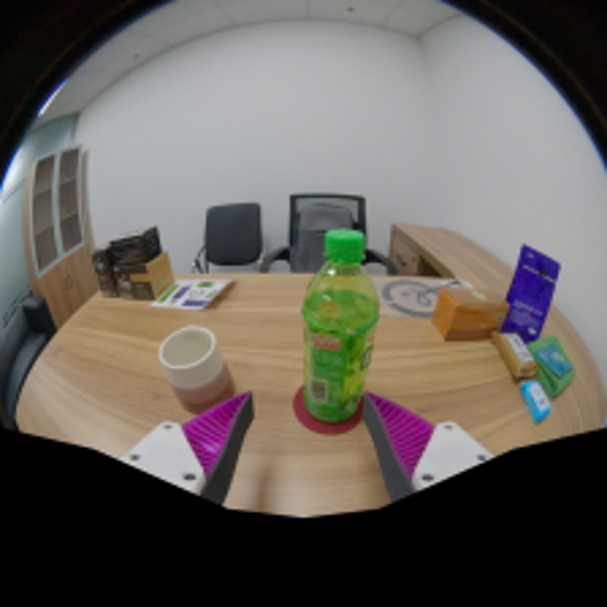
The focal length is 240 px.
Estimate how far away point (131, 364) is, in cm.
30.5
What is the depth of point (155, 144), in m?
1.207
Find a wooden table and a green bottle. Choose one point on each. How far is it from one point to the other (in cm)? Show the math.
Wooden table: pixel (272, 340), depth ≈ 37.8 cm
Green bottle: pixel (337, 337), depth ≈ 17.4 cm
Gap across the image ≈ 8.5 cm
Depth gap = 37.8 - 17.4 = 20.4 cm
Straight-line distance = √(gap across the image² + depth gap²) = √(8.5² + 20.4²) = 22.1 cm
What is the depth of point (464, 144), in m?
0.916
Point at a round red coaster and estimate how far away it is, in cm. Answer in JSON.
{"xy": [323, 426], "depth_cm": 23.9}
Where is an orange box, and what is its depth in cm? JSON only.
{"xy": [467, 315], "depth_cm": 33.5}
